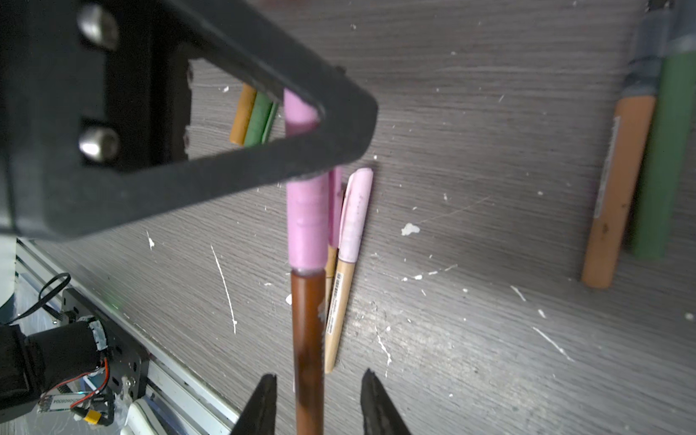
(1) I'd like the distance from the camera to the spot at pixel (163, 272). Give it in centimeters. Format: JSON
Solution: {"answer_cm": 28}
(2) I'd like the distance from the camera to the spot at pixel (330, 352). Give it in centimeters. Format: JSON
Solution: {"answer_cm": 20}
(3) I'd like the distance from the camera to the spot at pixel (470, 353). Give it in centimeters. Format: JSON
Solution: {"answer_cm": 17}
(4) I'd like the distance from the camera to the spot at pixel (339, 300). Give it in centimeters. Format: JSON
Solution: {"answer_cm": 19}
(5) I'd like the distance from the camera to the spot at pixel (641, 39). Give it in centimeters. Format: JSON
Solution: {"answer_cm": 14}
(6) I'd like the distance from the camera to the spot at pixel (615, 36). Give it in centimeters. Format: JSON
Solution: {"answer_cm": 15}
